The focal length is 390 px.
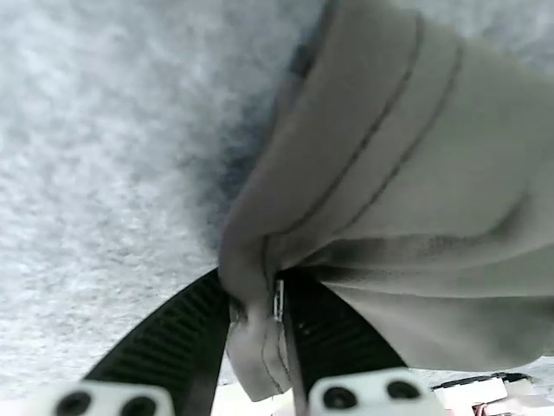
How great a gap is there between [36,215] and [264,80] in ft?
0.182

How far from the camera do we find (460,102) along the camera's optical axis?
2.48 inches

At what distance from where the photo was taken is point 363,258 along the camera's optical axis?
0.344ft

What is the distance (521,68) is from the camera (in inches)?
2.42

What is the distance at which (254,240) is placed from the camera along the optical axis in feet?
0.293

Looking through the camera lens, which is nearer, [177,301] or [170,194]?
[170,194]

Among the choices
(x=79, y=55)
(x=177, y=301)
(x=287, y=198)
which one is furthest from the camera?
(x=177, y=301)

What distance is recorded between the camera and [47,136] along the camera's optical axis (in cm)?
6.5

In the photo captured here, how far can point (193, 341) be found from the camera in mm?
91

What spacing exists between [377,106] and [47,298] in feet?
0.347

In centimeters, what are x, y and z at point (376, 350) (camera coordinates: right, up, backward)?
(2.4, -3.2, -8.7)

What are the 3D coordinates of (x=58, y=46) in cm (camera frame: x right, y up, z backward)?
(-2.8, 2.1, -5.2)

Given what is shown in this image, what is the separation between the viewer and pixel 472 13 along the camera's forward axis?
0.185 ft

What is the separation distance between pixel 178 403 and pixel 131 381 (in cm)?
1.1

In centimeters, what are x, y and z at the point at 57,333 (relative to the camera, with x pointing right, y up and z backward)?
(-7.3, -4.5, -13.8)

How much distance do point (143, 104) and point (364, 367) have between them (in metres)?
0.067

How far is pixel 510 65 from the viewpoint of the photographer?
0.061m

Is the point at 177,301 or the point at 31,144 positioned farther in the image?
the point at 177,301

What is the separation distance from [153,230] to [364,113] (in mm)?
55

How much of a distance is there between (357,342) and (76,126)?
72 millimetres

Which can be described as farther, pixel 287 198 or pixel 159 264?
pixel 159 264

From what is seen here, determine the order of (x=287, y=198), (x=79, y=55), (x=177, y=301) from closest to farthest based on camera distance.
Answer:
(x=79, y=55) < (x=287, y=198) < (x=177, y=301)

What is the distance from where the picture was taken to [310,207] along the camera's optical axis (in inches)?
3.16
